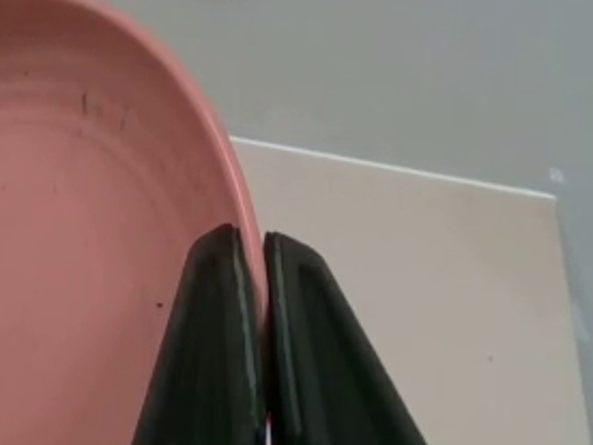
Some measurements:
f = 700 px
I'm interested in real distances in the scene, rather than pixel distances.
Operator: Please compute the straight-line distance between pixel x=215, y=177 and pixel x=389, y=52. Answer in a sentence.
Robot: My estimate is 508 mm.
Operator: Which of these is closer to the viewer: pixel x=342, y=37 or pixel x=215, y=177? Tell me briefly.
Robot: Pixel x=215, y=177, it seems.
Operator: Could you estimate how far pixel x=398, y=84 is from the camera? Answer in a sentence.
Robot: The depth is 627 mm.
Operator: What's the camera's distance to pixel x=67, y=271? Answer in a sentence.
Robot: I'd estimate 159 mm.
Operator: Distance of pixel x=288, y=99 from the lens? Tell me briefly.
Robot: Maybe 650 mm.
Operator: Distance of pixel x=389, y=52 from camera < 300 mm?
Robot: No.
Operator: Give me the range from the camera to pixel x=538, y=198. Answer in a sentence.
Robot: The depth is 667 mm.
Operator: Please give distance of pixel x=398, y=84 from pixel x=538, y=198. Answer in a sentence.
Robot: It's about 167 mm.
